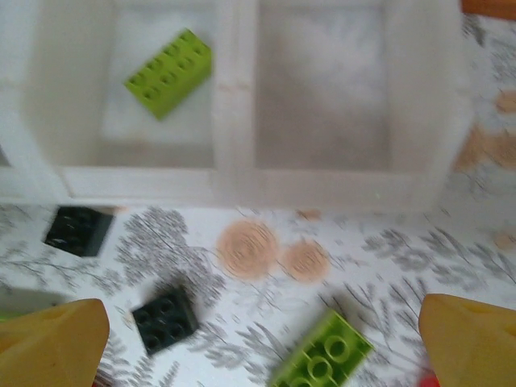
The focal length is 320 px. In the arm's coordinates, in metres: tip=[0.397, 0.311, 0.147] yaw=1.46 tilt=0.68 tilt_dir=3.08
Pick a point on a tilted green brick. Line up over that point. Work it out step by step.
Tilted green brick: pixel (322, 359)
Going straight down, the gripper lands at: (270, 289)
Offset right in the picture ≈ 0.031 m
Offset up in the picture ≈ -0.040 m
Picture right, in the arm's axes = (cos(yaw), sin(yaw)) = (cos(1.46), sin(1.46)) = (0.111, 0.994)
Picture up, in the arm's axes = (-sin(yaw), cos(yaw)) = (-0.994, 0.111)
Move = offset right · picture right + offset up · picture up = 0.031 · (0.111, 0.994) + (-0.040) · (-0.994, 0.111) = (0.043, 0.026) m
Goal = tip + move = (0.397, 0.311) + (0.043, 0.026) = (0.440, 0.337) m
Length of the move = √(0.043² + 0.026²) = 0.050 m
Already lined up (within 0.02 m)? 0.050 ≥ 0.02, so no
